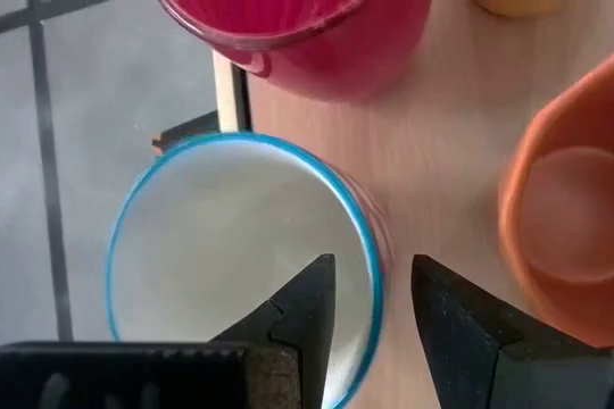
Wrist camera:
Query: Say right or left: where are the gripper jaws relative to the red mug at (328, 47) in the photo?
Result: Right
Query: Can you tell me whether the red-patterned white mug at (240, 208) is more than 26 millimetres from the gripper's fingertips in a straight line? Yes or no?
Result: Yes
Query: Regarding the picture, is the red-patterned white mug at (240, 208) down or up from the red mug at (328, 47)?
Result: Down
